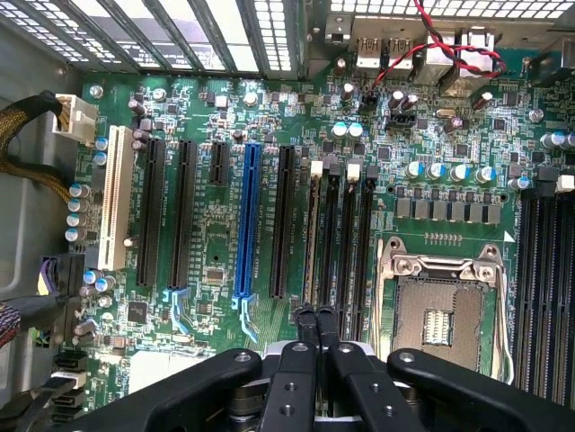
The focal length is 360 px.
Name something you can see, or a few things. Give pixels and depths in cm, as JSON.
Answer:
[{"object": "empty processor socket", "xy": [440, 315], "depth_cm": 20.6}, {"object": "green motherboard", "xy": [216, 234], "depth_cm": 21.8}]

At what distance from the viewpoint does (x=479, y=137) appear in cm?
21.0

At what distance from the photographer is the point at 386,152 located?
0.698ft

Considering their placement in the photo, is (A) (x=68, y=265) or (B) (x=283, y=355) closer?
(B) (x=283, y=355)

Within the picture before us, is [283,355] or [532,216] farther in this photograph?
[532,216]

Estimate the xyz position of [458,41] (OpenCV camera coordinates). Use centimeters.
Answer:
(9.1, -9.4, 18.5)

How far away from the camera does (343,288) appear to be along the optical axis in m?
0.209

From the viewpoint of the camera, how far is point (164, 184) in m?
0.220

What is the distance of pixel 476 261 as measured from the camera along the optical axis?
0.204m

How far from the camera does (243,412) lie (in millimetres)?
97

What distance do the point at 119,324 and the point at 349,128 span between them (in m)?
0.186

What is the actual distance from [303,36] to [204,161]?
0.093 metres

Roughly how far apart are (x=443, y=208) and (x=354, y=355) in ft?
0.421

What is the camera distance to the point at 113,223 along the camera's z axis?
0.679 feet

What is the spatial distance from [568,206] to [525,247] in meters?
0.034

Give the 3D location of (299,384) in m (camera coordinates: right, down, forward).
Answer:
(0.003, 0.040, 0.087)

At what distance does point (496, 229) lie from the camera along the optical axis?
20.7 cm

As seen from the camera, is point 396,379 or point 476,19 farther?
point 476,19
